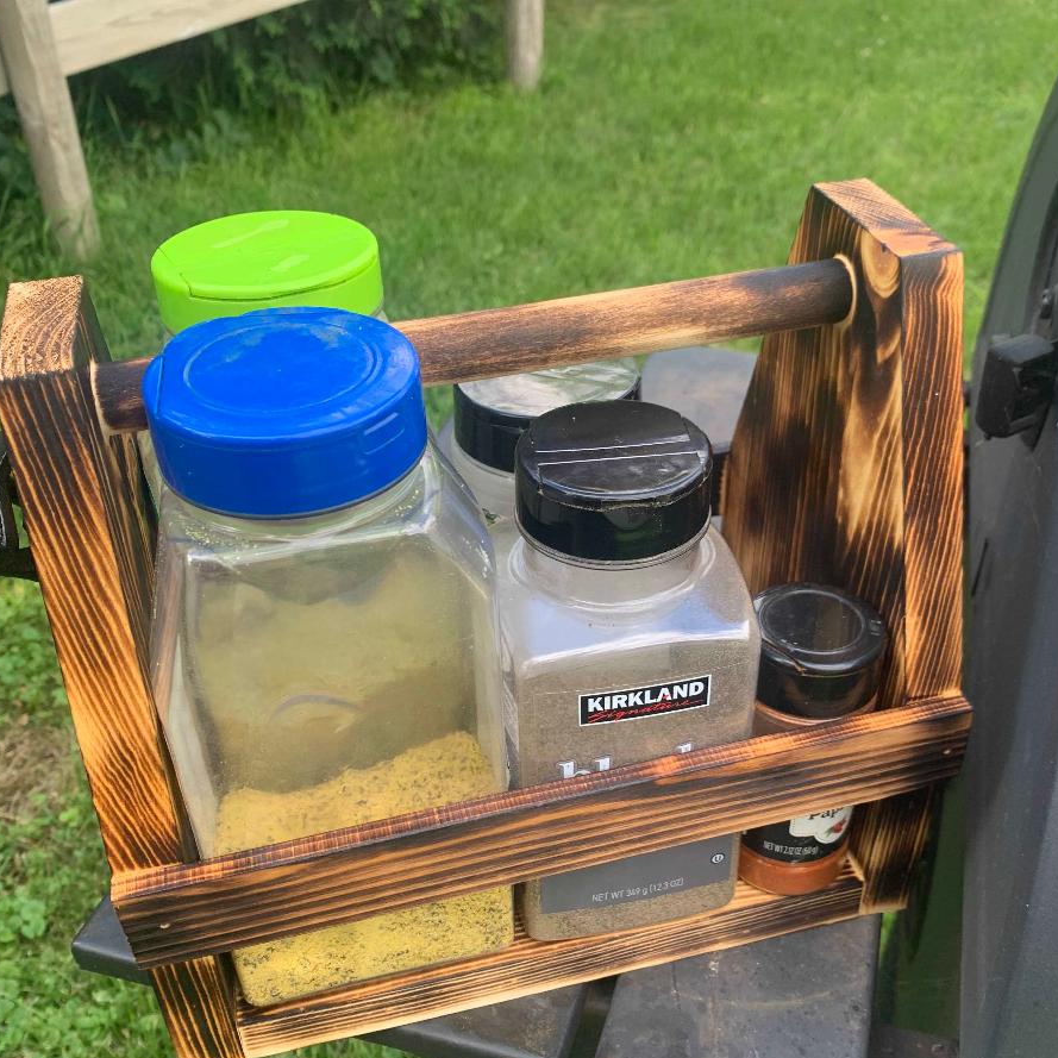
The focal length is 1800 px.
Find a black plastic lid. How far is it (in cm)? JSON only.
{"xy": [612, 482], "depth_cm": 54.0}
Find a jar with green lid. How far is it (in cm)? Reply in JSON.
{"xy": [261, 275], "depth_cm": 58.7}
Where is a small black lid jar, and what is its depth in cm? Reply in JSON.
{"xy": [801, 693], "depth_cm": 58.8}
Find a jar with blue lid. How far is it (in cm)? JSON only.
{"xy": [320, 618], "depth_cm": 55.1}
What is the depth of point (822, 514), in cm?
64.3
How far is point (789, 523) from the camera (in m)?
0.674
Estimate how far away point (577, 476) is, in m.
0.543
